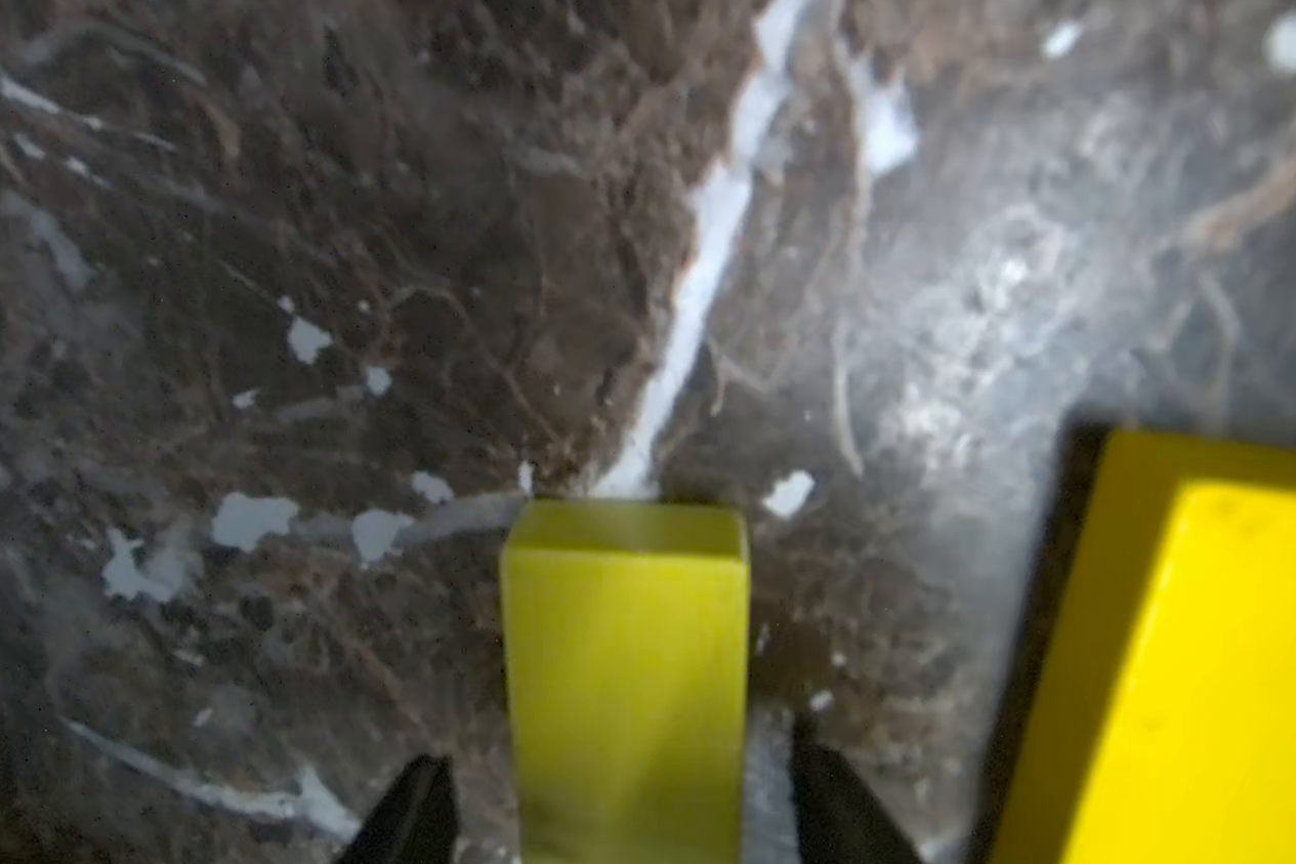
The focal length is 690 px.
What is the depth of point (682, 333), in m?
0.09
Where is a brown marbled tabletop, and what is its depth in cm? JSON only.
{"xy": [286, 167], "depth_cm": 8.7}
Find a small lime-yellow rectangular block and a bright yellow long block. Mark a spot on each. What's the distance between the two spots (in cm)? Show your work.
Small lime-yellow rectangular block: pixel (621, 625), depth ~ 7.8 cm
Bright yellow long block: pixel (1224, 730), depth ~ 7.1 cm
Offset in the image plane ~ 6.3 cm
Depth offset = 7.8 - 7.1 = 0.7 cm
Total distance = sqrt(offset in the image plane**2 + depth offset**2) = sqrt(6.3**2 + 0.7**2) = 6.3 cm
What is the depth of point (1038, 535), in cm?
8.4
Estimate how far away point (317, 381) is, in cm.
9.4
